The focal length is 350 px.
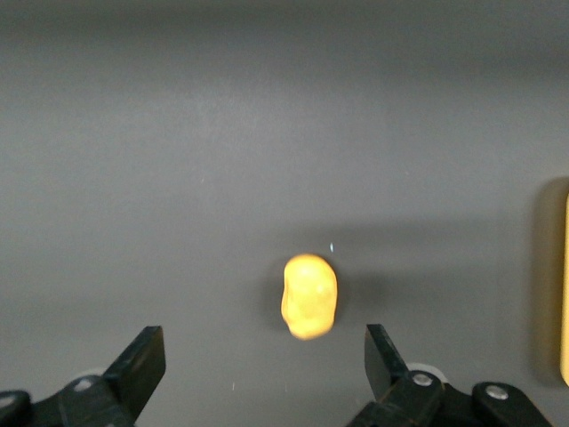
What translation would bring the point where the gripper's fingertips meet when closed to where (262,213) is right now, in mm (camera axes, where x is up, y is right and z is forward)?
(67, -19, 242)

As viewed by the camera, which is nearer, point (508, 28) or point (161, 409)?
point (508, 28)

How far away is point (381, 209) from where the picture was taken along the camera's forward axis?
0.40 m

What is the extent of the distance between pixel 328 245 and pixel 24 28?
0.42 meters

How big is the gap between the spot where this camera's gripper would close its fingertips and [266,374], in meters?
0.30

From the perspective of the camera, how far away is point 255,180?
1.316 ft

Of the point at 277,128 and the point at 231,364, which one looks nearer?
the point at 277,128

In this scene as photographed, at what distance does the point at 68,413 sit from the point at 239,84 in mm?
357

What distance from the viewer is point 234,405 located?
44.2cm

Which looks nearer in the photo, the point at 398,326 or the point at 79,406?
the point at 79,406

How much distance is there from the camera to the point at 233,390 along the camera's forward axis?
0.44 metres

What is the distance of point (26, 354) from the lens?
437 mm

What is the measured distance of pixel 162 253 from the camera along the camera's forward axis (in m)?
0.41

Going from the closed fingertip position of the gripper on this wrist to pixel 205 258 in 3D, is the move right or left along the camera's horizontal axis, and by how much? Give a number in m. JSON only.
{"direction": "left", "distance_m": 0.088}

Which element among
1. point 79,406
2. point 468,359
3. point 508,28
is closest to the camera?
point 79,406

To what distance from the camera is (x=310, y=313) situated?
0.37 m

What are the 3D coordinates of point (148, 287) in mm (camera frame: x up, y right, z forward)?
(-87, -171, 422)

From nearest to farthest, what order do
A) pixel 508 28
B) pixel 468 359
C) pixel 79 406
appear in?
pixel 79 406
pixel 508 28
pixel 468 359

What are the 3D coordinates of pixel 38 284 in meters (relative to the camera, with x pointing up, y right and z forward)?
(-0.083, -0.309, 0.424)

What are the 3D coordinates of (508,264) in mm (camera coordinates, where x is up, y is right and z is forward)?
(-57, 264, 409)

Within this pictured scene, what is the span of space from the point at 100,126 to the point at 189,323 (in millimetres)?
257

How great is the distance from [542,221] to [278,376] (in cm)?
36.9

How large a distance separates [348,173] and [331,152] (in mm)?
31

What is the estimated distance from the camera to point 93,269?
42.0cm

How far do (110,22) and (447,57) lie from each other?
1.234ft

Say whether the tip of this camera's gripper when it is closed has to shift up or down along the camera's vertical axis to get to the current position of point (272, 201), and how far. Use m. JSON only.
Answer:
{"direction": "up", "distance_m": 0.081}

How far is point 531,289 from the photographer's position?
41.2cm
